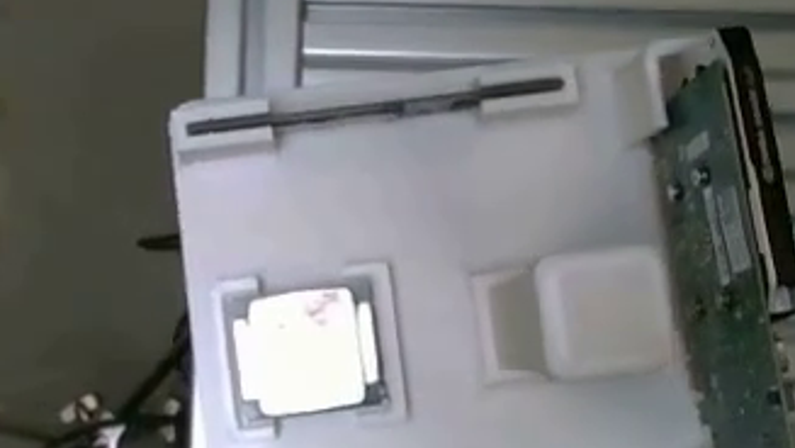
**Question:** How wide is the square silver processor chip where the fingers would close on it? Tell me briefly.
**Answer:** About 49 mm across.

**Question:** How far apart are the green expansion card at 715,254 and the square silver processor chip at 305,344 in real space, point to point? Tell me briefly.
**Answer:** Just about 141 mm.

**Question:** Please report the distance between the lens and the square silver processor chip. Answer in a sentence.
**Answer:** Its depth is about 340 mm.

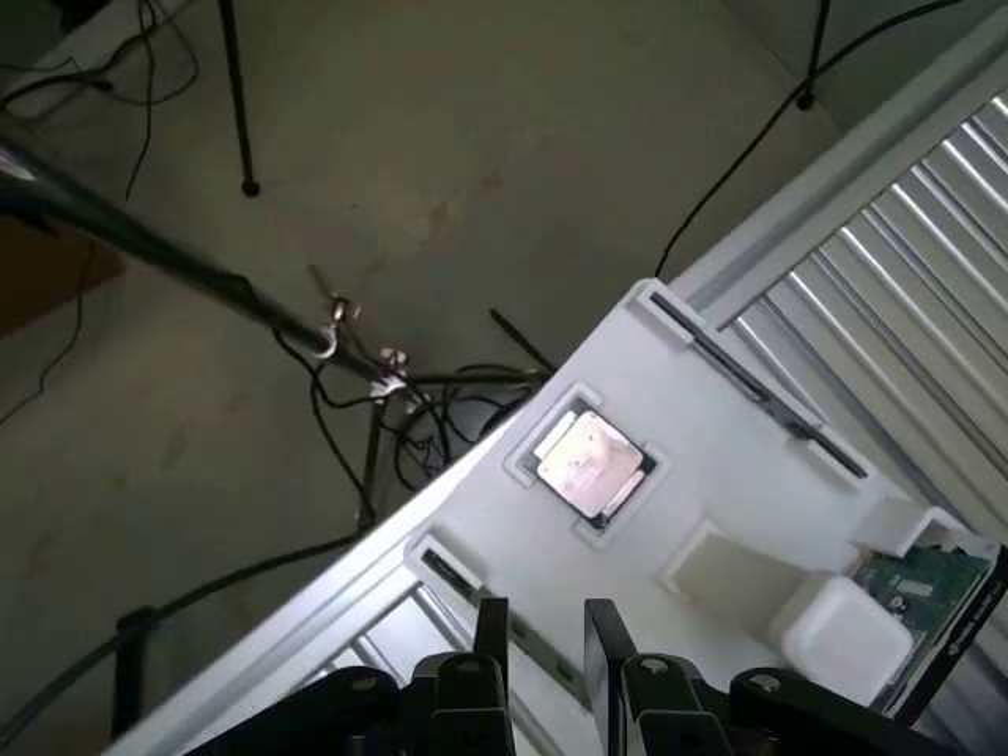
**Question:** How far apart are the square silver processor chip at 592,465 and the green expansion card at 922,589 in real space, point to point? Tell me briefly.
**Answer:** Just about 149 mm.

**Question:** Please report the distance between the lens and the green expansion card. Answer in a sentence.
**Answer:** Its depth is about 260 mm.

